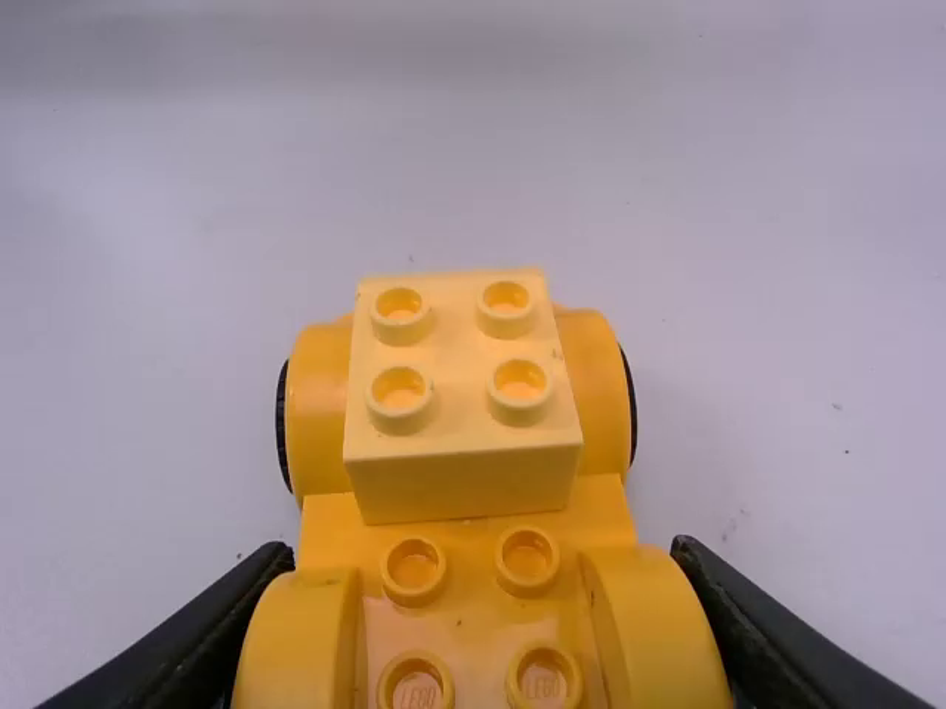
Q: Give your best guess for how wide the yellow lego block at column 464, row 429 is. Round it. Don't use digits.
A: Three centimetres
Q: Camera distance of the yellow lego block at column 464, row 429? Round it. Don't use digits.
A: Eight centimetres
